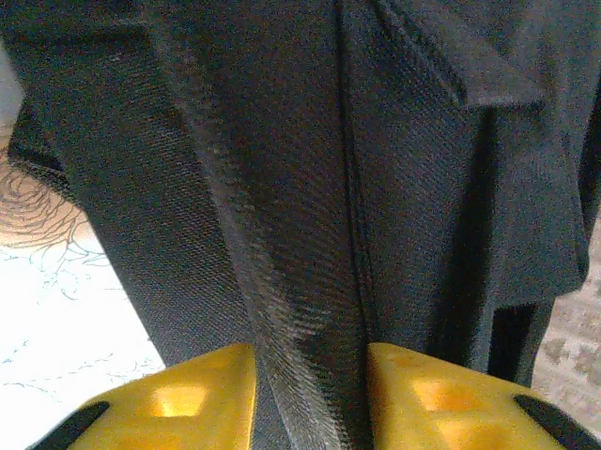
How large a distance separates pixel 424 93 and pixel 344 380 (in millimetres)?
77

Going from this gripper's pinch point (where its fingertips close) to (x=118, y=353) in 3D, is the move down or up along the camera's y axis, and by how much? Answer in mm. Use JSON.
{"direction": "down", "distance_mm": 18}

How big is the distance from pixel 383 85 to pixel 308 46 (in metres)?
0.03

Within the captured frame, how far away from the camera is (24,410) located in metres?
0.13

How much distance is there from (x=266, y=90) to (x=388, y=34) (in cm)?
4.2

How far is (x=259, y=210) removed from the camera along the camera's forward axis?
70 millimetres

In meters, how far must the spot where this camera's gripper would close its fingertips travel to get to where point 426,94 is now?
0.08

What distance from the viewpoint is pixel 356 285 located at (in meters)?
0.09

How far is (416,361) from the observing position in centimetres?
7.8

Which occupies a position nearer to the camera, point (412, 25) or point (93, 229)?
point (412, 25)

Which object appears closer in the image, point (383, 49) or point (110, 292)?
point (383, 49)

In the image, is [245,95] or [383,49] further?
[383,49]

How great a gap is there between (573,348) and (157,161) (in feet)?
2.61

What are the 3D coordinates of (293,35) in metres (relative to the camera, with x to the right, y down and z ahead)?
(-0.002, -0.038, 0.073)

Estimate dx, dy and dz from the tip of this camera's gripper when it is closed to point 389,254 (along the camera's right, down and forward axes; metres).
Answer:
(0.021, -0.026, 0.006)

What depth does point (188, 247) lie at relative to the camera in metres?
0.12

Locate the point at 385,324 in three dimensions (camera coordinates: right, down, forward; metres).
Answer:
(0.022, 0.027, 0.100)

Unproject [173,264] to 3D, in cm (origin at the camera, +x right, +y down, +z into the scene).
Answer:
(-4.2, 1.3, 11.9)

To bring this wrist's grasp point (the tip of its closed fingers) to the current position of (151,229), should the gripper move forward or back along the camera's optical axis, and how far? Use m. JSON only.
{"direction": "forward", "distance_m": 0.022}

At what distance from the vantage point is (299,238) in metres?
0.07

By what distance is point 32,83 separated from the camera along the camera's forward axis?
0.338ft

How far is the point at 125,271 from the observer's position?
123mm

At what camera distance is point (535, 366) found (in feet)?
2.22

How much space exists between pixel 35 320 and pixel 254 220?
104 millimetres

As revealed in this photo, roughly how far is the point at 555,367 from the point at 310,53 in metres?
0.80

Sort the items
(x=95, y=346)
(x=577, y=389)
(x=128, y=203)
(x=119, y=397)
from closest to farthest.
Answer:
(x=119, y=397)
(x=128, y=203)
(x=95, y=346)
(x=577, y=389)

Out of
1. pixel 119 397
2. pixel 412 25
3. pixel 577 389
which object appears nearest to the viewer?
pixel 119 397
